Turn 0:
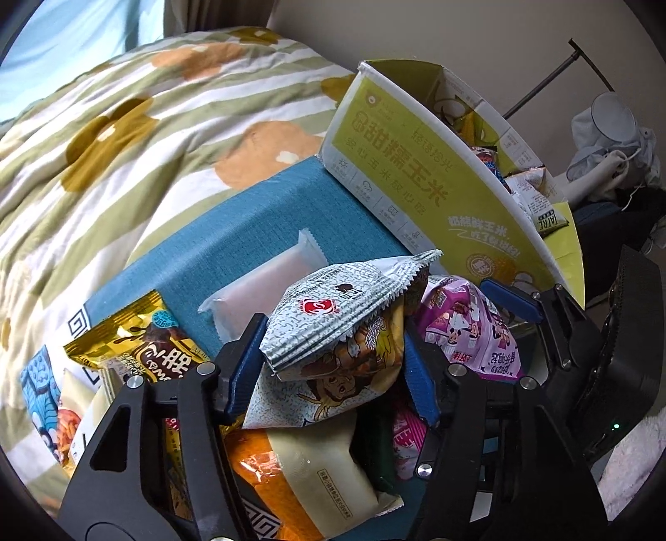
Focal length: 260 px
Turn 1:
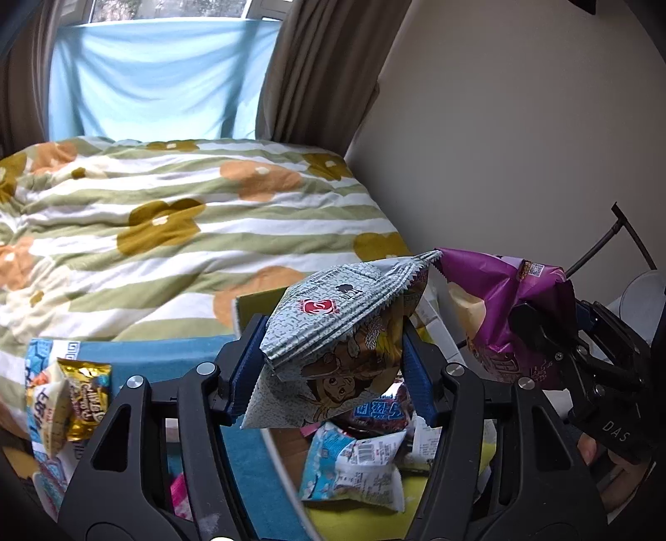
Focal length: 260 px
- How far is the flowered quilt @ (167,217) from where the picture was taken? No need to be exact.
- roughly 65cm
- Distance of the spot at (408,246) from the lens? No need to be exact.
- roughly 103cm
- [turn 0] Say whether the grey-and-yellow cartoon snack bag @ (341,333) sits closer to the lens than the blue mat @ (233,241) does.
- yes
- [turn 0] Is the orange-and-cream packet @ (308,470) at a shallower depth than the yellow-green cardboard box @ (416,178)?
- yes
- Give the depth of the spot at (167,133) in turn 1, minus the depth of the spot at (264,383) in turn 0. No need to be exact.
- 87cm
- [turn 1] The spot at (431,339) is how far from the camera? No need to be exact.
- roughly 34cm
